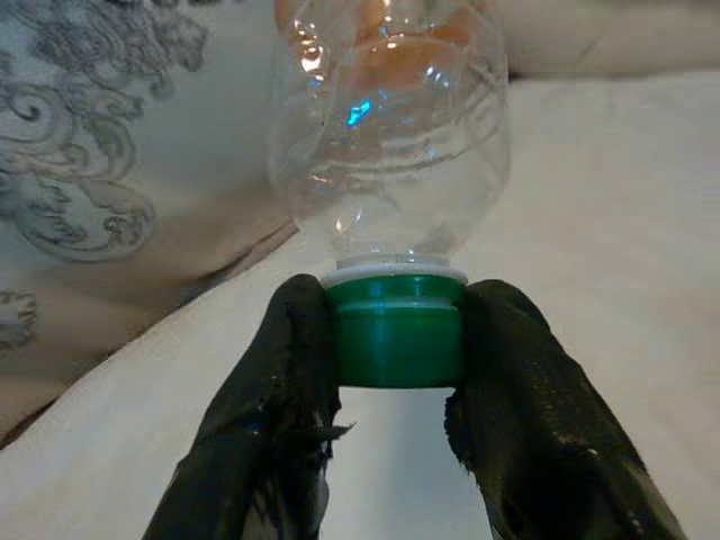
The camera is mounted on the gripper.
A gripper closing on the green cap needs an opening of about 2.4 centimeters.
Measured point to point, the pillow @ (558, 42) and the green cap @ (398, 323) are 104.1 centimeters apart.
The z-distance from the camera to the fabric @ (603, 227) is 44.5 centimeters.
